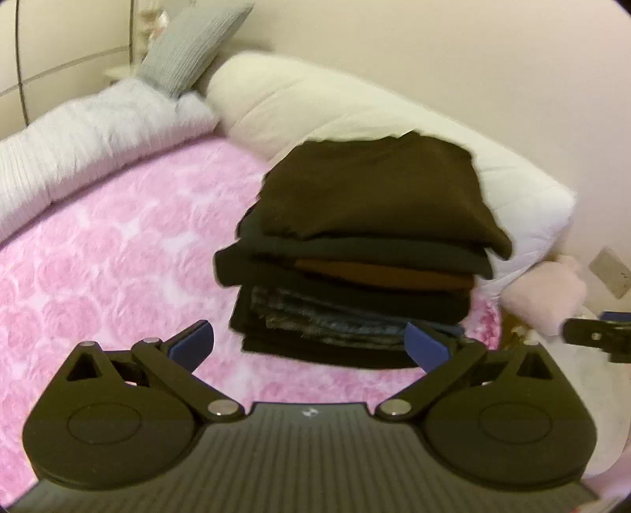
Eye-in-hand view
Is the pink rose-patterned blanket at (x=111, y=245) set back farther from the camera than the surface at (x=118, y=180)? (Y/N) N.
Are the camera and the surface at (x=124, y=292) separated by more than 35 inches? (Y/N) N.
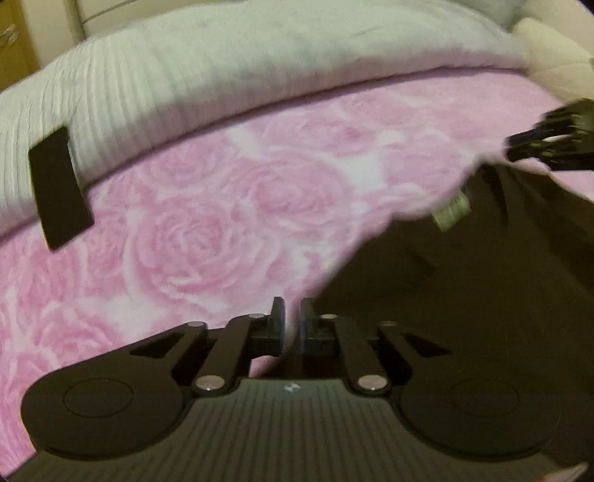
Is the surface at (x=313, y=332) set back farther from the camera than the surface at (x=495, y=396)? (Y/N) Y.
Are the camera and the surface at (x=428, y=378) separated by more than 2 inches? (Y/N) Y.
